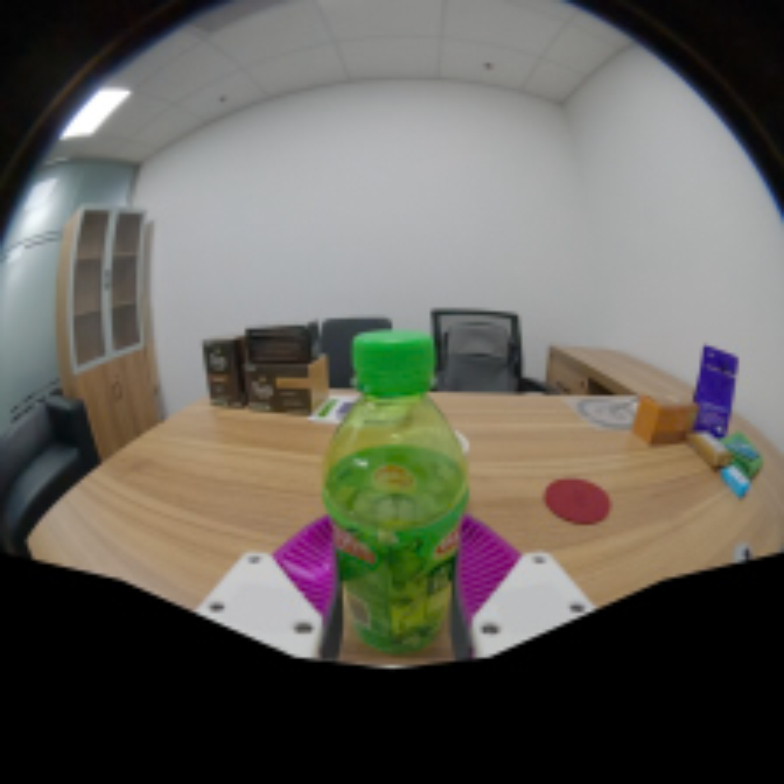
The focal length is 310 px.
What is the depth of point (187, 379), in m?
1.926
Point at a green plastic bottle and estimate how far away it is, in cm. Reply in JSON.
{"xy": [397, 477], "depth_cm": 9.1}
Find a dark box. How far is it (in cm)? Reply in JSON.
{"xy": [225, 358], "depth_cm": 55.5}
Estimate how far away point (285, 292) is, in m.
1.671
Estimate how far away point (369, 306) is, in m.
1.655
